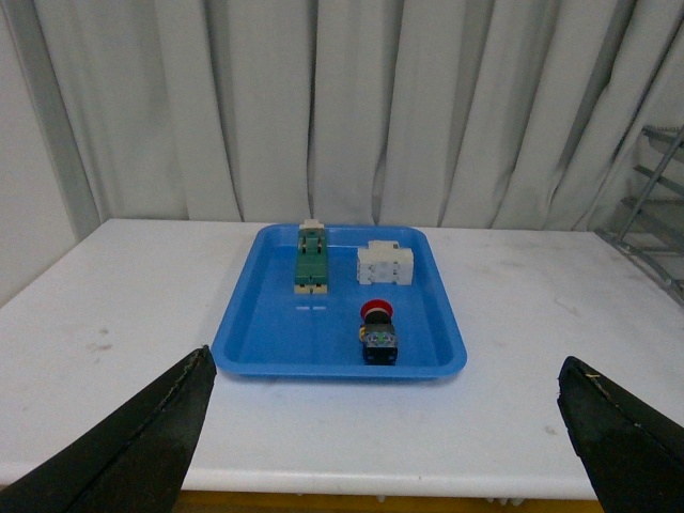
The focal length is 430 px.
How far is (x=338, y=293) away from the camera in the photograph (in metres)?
0.576

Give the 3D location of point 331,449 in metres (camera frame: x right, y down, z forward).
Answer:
(-0.009, 0.164, 0.373)

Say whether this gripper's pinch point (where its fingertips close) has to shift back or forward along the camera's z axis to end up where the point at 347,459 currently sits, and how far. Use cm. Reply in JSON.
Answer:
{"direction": "forward", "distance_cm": 26.3}

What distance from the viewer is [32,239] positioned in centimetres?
59.3

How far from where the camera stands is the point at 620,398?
0.272 feet

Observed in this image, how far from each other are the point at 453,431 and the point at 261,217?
47.7 cm

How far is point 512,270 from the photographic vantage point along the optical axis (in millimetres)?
635

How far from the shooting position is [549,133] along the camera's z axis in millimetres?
638

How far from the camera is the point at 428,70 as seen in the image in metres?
0.591

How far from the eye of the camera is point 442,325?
0.480 metres

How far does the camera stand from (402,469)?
0.357m

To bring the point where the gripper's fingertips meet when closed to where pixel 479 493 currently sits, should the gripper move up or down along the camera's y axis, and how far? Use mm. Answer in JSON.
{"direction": "down", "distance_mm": 169}

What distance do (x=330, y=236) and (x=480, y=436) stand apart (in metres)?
0.384

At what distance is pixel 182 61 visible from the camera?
594mm

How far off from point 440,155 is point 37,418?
60.0 centimetres

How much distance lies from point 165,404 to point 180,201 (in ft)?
2.349

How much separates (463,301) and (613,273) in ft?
0.854

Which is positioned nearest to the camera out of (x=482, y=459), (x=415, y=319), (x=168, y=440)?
(x=168, y=440)

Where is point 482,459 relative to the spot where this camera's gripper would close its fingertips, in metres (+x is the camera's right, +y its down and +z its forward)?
(0.113, 0.148, 0.265)

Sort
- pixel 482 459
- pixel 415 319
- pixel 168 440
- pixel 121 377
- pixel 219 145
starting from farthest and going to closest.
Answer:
pixel 219 145, pixel 415 319, pixel 121 377, pixel 482 459, pixel 168 440

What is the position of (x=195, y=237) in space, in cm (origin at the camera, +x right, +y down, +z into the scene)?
(-24.3, -4.2, 70.6)

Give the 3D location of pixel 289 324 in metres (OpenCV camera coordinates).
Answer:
(-0.064, 0.075, 0.519)

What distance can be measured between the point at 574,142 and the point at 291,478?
63.7cm

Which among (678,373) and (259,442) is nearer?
(259,442)

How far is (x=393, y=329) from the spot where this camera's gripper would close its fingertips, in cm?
36.8

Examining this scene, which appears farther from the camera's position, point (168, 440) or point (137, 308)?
point (137, 308)

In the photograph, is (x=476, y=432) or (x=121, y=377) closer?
(x=476, y=432)
